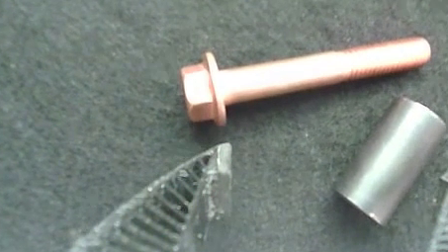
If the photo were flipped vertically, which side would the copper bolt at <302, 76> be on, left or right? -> right
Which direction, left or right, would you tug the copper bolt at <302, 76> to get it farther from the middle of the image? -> right
